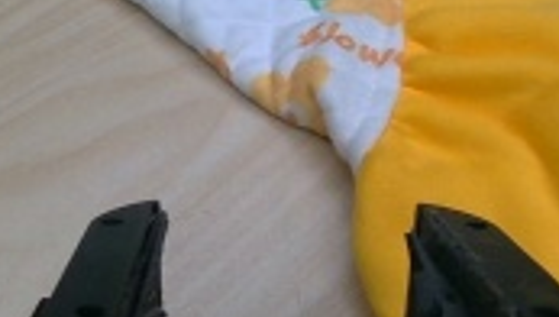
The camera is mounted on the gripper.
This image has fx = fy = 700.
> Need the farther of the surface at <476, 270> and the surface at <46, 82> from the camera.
surface at <46, 82>
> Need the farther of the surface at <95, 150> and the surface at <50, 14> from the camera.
surface at <50, 14>
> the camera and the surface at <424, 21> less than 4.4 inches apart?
No.
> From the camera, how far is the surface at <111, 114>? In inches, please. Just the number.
6
